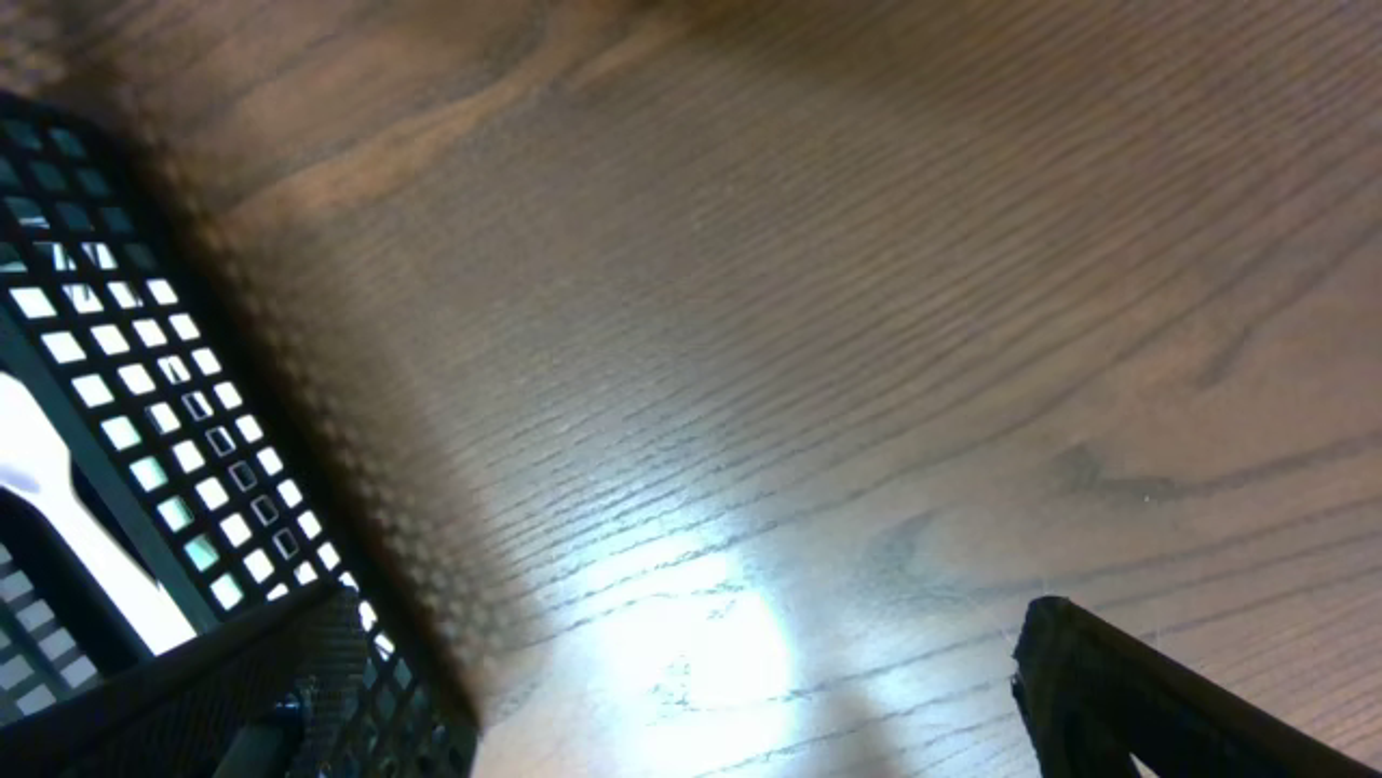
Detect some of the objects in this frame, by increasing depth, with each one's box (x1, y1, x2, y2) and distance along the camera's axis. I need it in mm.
- black mesh basket: [0, 95, 475, 776]; 192 mm
- white plastic spoon: [0, 374, 197, 655]; 241 mm

